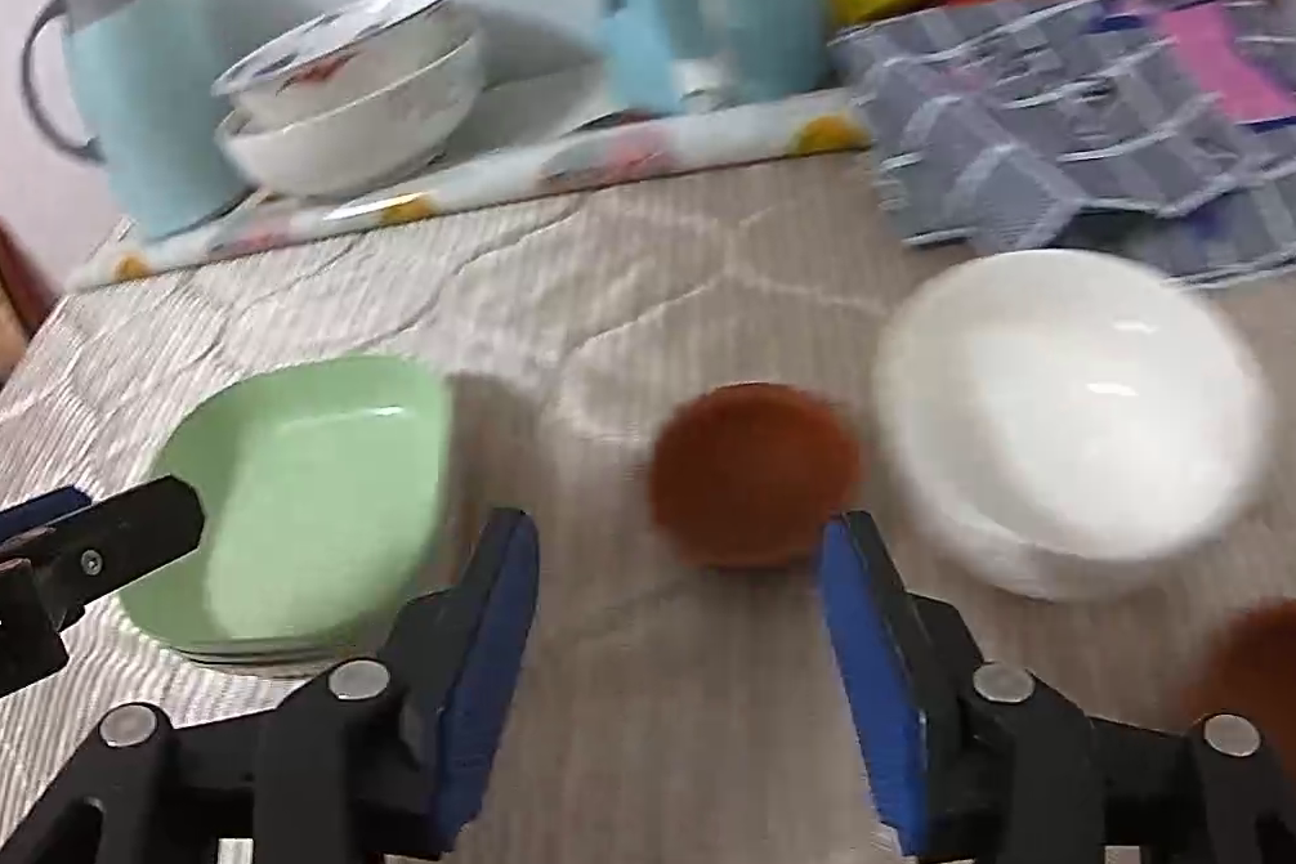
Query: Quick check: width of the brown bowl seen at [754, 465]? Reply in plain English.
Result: My estimate is 7.0 cm.
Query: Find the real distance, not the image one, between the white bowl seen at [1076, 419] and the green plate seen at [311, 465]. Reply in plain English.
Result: 30.3 cm
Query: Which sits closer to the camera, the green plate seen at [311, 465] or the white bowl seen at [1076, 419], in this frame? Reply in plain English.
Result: The white bowl is closest.
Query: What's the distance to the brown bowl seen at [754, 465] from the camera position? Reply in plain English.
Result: Close to 27.1 cm.
